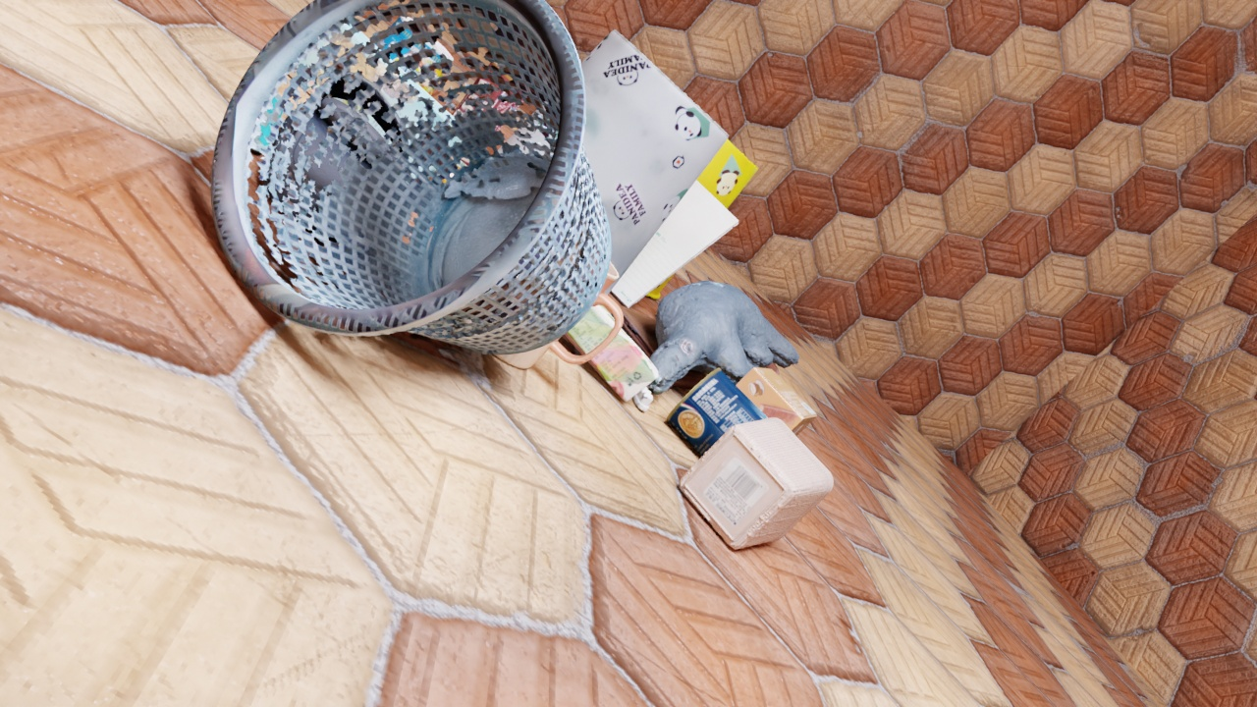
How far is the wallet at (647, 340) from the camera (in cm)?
107.6
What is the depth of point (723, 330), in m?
1.006
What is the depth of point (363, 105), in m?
0.875
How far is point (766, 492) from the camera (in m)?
0.749
